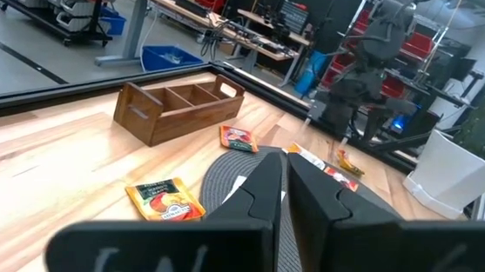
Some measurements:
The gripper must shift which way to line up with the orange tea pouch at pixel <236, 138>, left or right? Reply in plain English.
With respect to the fingers, the orange tea pouch at pixel <236, 138> is located on the left.

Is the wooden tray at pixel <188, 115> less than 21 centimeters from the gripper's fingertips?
nope

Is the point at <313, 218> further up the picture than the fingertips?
Nope.

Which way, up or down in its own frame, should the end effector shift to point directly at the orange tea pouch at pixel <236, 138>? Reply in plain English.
To aim directly at the orange tea pouch at pixel <236, 138>, the end effector must shift, in its own frame, down.

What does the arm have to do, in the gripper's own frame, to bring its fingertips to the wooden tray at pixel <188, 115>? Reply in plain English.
The hand-frame displacement from the fingertips to the wooden tray at pixel <188, 115> is 11.9 centimeters left, 8.8 centimeters down and 31.1 centimeters forward.

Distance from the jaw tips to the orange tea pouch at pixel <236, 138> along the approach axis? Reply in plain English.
The forward distance from the fingertips along the gripper's pointing direction to the orange tea pouch at pixel <236, 138> is 36.0 centimeters.

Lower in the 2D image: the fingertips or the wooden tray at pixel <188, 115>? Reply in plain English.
The fingertips are lower in the 2D image.

